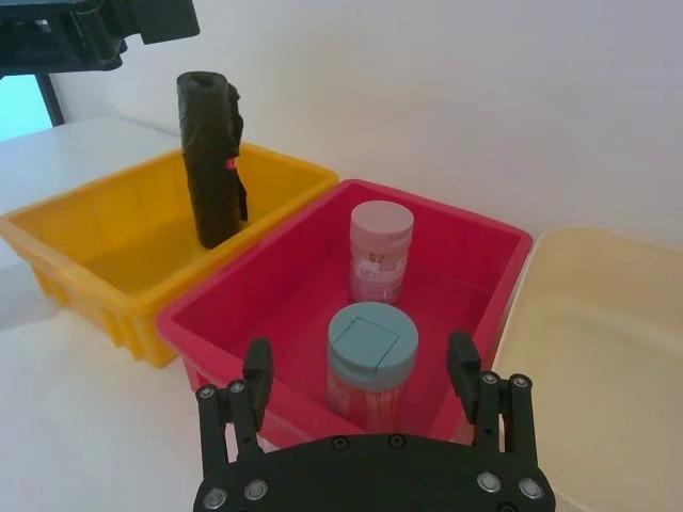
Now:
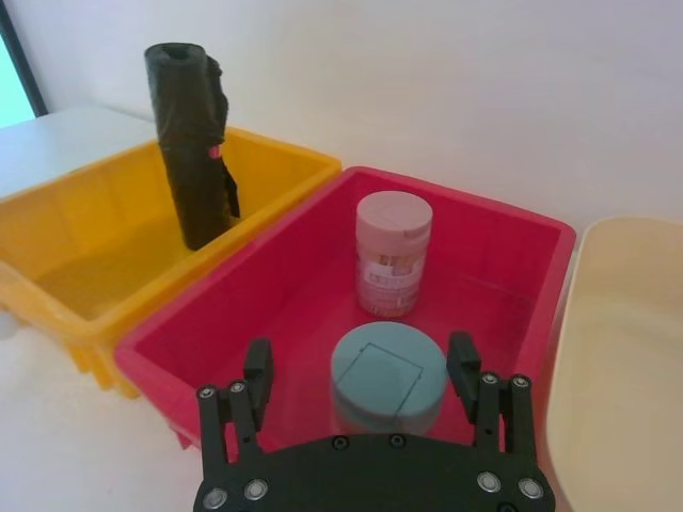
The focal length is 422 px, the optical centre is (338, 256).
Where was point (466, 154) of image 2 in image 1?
[447, 170]
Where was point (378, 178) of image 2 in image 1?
[369, 189]
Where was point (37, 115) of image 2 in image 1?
[55, 124]
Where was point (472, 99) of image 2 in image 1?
[451, 124]
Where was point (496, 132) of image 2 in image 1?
[472, 153]
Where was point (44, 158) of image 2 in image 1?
[68, 164]
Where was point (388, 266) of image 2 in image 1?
[376, 263]
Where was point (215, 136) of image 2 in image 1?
[231, 150]
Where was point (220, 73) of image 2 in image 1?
[238, 97]
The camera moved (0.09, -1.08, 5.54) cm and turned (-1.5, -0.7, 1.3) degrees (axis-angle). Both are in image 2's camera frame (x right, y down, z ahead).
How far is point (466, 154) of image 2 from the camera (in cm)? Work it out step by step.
Same point in image 1: (447, 170)
Lens distortion: small
With the camera's turn undone = (447, 170) rotated by (1.5, 0.7, -1.3) degrees = (451, 156)
Parallax in x = 451 − 466 = -15 px
Pixels from centre = 451 − 338 = 113 px
Depth = (focal length × move right − pixels from centre × move ahead) ÷ parallax = (422 × 0.09 − 113 × 5.54) ÷ (-15) = (37.98 − 626.02) ÷ (-15) = -588.04 ÷ (-15) = 39.2 cm
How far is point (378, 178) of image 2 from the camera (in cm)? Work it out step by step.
Same point in image 1: (369, 189)
Lens distortion: small
With the camera's turn undone = (369, 189) rotated by (1.5, 0.7, -1.3) degrees = (373, 177)
Parallax in x = 373 − 378 = -5 px, too small to triangulate
Depth by eye ≈ 34.5 cm
